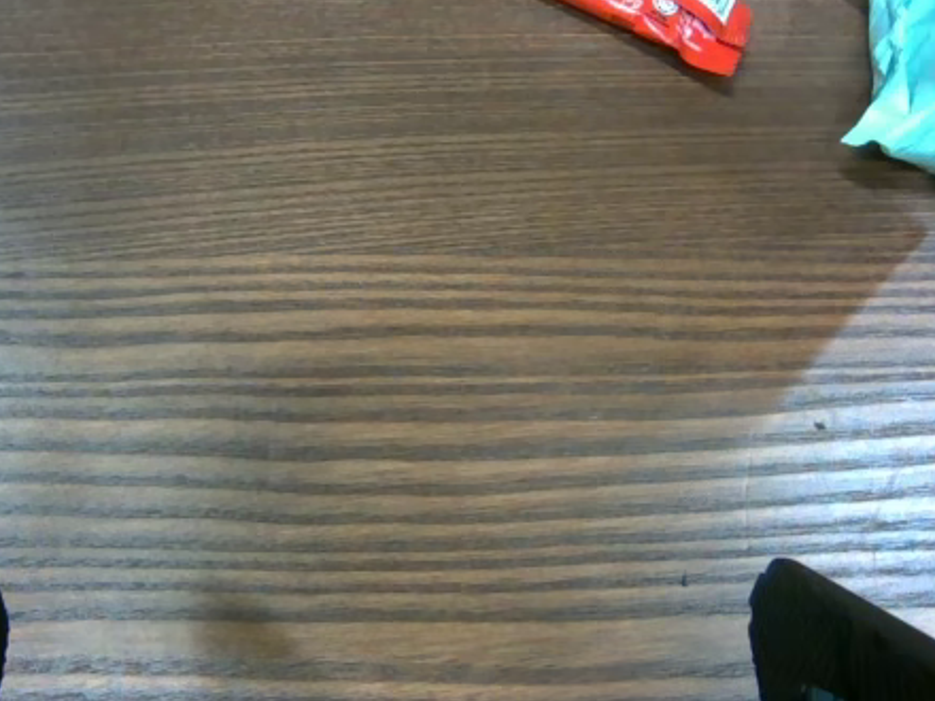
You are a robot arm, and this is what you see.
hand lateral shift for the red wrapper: right: 0.08 metres
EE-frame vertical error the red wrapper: up: 0.08 metres
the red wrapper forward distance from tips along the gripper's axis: 0.16 metres
